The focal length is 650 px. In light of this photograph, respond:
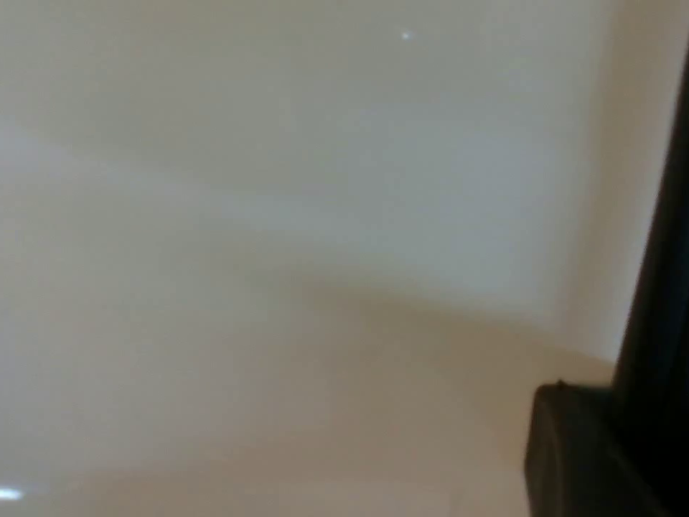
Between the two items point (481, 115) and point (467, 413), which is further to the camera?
point (467, 413)

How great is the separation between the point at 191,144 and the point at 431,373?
5.5cm

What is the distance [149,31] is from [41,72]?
15mm

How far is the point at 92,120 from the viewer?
9.1cm

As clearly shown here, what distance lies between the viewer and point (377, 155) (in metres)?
0.096

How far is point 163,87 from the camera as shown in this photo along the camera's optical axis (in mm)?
90

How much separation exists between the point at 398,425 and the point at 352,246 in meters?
0.037

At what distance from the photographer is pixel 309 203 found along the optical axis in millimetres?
99

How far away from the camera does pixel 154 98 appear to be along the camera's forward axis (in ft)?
0.298

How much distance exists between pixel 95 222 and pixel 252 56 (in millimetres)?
34

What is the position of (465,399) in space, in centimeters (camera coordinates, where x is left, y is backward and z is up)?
(-2.2, -11.6, -2.5)

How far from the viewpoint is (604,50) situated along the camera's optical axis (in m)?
0.092

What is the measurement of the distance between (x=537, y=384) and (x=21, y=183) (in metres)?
0.089

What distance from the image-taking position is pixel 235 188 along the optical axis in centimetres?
9.7

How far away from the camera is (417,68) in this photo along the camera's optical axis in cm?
9.1

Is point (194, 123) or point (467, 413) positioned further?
point (467, 413)

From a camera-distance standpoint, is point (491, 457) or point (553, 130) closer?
point (553, 130)

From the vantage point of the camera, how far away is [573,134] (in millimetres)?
97

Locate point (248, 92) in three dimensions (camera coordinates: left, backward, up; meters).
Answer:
(0.013, -0.091, 0.023)

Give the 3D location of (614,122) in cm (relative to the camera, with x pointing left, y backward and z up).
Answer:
(-4.0, -9.7, 2.0)

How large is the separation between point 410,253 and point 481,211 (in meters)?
0.013
